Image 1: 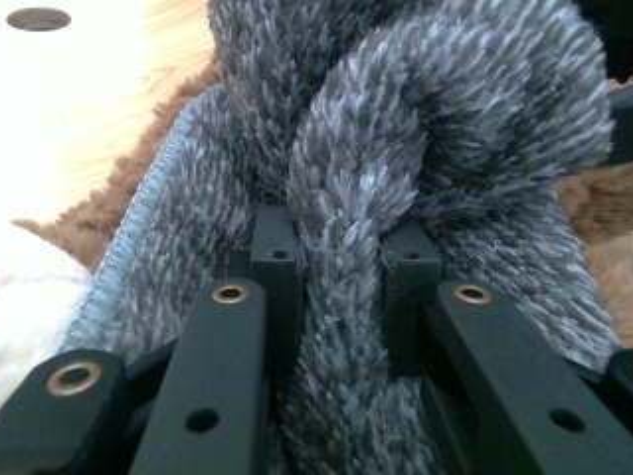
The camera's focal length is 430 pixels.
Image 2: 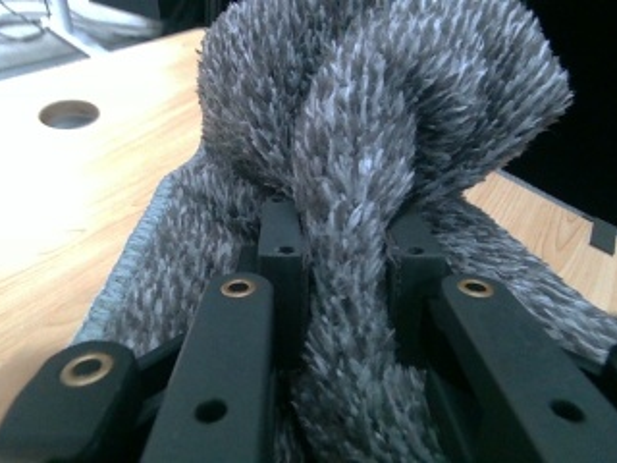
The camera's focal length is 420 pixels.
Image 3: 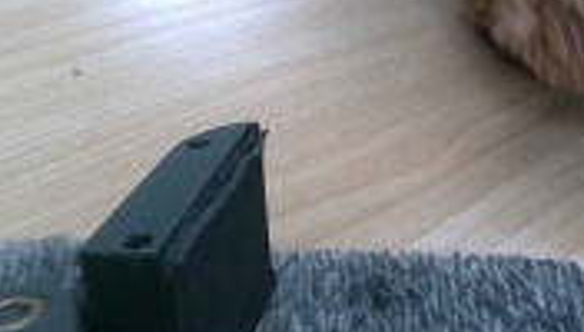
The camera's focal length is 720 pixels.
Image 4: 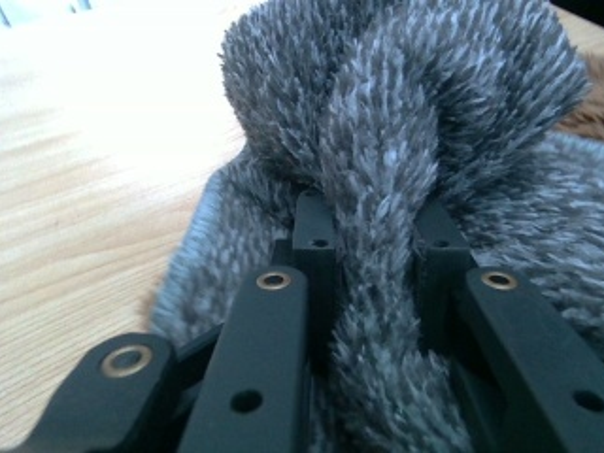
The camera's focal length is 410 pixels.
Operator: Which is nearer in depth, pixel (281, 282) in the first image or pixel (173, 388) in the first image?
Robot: pixel (173, 388) in the first image
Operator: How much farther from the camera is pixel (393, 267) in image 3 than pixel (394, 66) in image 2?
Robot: 2.9 inches
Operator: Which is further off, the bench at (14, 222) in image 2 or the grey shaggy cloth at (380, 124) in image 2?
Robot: the bench
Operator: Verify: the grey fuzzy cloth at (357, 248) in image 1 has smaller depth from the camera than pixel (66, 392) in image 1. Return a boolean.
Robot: false
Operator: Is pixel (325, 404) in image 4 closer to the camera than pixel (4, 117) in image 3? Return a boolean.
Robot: true
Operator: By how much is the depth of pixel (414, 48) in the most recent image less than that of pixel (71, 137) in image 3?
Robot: 5.5 inches
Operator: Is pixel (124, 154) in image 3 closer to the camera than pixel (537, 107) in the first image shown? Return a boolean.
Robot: false
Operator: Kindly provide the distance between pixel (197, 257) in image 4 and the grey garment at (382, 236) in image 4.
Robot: 2.0 inches
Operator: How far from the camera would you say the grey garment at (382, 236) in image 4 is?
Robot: 3.3 inches
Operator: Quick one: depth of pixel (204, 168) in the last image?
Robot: 10.5 inches
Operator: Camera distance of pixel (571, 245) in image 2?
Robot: 14.3 inches
